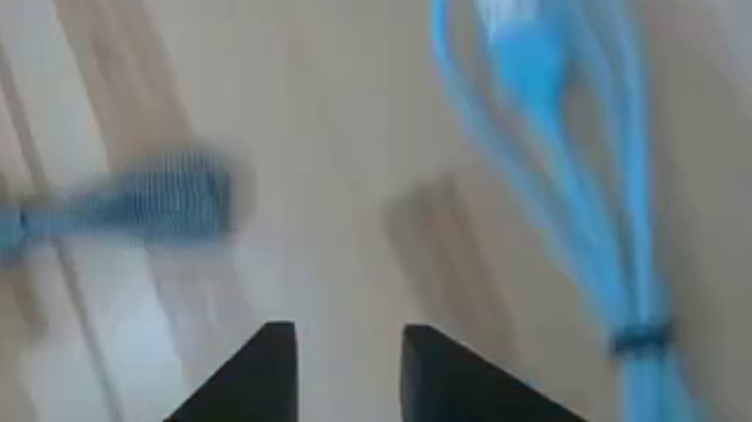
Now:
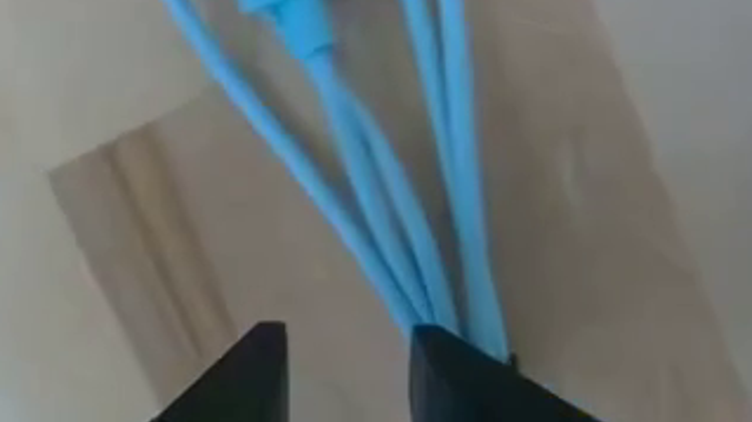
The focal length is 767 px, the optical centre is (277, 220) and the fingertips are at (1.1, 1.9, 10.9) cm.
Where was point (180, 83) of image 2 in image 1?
[467, 152]
